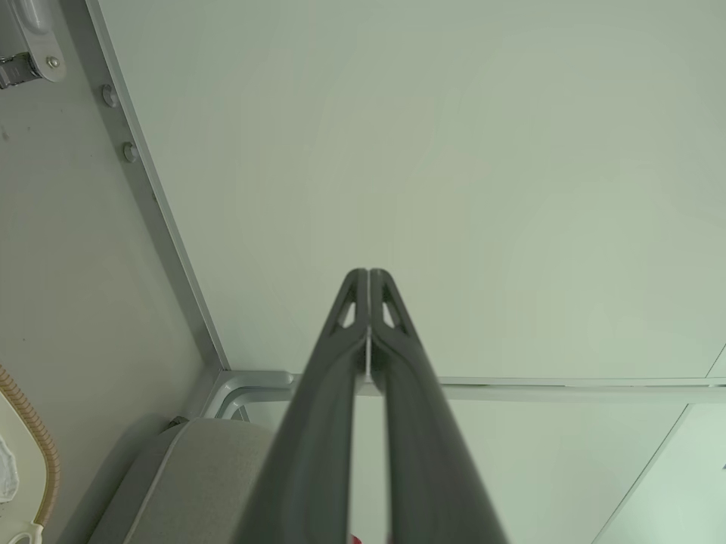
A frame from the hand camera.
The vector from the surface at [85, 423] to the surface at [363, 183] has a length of 601 mm.
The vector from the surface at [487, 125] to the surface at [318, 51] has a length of 272 mm.
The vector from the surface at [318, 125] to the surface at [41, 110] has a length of 398 mm.
